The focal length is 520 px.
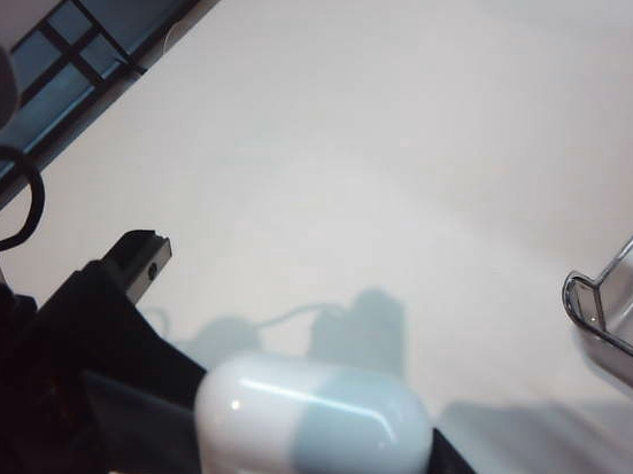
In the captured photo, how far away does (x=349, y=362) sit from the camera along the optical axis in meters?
0.321

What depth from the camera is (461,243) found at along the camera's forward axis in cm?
33.2

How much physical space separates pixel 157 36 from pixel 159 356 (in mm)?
2890

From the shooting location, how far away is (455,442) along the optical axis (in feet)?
0.882

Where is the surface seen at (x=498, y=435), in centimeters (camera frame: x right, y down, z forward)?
(9.1, 10.0, 26.2)

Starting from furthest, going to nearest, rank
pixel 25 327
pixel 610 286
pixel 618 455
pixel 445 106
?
pixel 445 106 → pixel 618 455 → pixel 610 286 → pixel 25 327

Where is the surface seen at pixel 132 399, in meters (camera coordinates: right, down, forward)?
(-0.044, 0.039, 0.126)

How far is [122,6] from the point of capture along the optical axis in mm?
2549

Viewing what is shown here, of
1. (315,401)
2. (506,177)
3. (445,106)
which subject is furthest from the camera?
(445,106)

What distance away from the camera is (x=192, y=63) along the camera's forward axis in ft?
2.125

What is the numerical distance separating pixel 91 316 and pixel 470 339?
22.4 cm

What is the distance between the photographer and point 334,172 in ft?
1.387

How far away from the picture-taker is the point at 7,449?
12.2 centimetres

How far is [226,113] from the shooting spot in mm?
549

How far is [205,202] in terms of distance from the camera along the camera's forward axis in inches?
18.89

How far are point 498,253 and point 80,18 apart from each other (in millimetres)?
2606

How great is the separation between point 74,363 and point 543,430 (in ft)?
0.725

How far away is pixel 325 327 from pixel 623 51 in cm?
27.5

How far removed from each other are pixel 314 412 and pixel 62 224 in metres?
0.563

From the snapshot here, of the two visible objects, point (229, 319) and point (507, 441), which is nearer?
point (507, 441)

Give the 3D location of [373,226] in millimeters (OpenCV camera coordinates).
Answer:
(41, -7, 373)

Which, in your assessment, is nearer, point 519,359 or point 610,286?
point 610,286

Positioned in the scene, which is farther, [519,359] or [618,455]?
[519,359]
